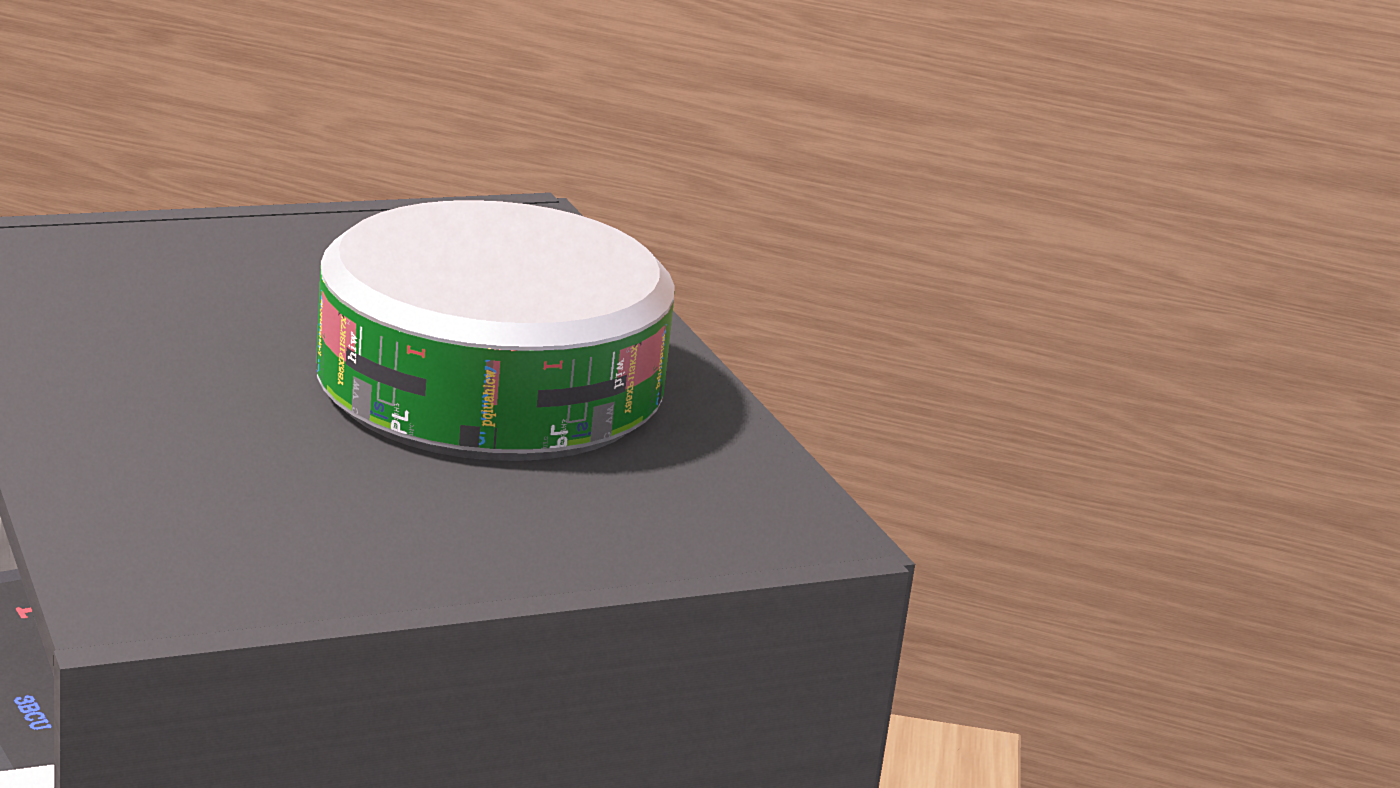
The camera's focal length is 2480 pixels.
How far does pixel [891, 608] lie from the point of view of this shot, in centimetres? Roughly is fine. 55 centimeters
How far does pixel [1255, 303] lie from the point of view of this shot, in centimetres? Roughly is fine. 244 centimeters
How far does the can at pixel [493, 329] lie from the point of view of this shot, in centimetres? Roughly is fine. 56 centimeters
